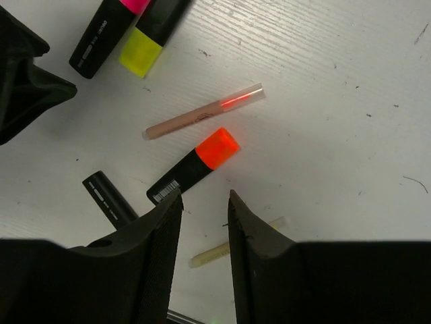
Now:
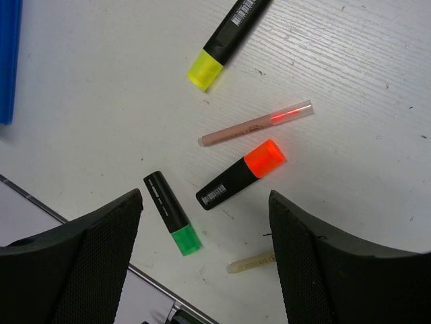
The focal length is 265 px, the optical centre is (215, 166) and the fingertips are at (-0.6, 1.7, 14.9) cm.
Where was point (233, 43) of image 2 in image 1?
[171, 19]
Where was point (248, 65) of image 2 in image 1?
[191, 45]
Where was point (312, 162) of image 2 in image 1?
[266, 148]
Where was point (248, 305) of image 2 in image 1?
[213, 295]
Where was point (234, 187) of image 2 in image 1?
[188, 181]
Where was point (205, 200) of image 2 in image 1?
[157, 198]
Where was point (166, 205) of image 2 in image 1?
[113, 208]
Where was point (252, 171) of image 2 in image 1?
[205, 163]
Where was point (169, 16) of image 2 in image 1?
out of view
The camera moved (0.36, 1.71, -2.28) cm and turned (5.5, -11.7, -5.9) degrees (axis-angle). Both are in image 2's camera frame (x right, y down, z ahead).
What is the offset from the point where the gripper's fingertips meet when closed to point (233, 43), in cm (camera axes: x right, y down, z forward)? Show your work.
Match in image 1: (171, 19)
Lens distortion: small
Without the rotation = (171, 19) rotated by (-5.5, 11.7, 5.9) degrees = (239, 51)
Shift in y = 51 - 43 = 8 px, too small to triangulate
Depth ~ 24.5 cm
Right of the camera = (x - centre x) * depth / focal length = (233 - 215) * 24.5 / 265 = 1.7 cm
Down from the camera = (y - centre y) * depth / focal length = (43 - 166) * 24.5 / 265 = -11.4 cm
From the fingertips = (right, down, depth) - fingertips = (1.7, -11.4, 24.5) - (-0.6, 1.7, 14.9) = (2.3, -13.1, 9.6) cm
If I closed now, would that point be between the fingertips? no
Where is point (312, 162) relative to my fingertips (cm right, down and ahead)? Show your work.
Match in image 1: (266, 148)
Lens distortion: small
Without the rotation = (266, 148) rotated by (-5.5, 11.7, 5.9) degrees = (326, 182)
Shift in y = 182 - 162 = 20 px
Pixels from centre = 182 - 166 = 16 px
Depth = (focal length * move down - pixels from centre * move ahead) / shift = (265 * 1.71 - 16 * (-2.28)) / 20 = (453.15 - (-36.48)) / 20 = 489.63 / 20 = 24.5 cm
Right of the camera = (x - centre x) * depth / focal length = (312 - 215) * 24.5 / 265 = 9.0 cm
Down from the camera = (y - centre y) * depth / focal length = (162 - 166) * 24.5 / 265 = -0.4 cm
From the fingertips = (right, down, depth) - fingertips = (9.0, -0.4, 24.5) - (-0.6, 1.7, 14.9) = (9.6, -2.1, 9.6) cm
If I closed now, would that point be between the fingertips? no
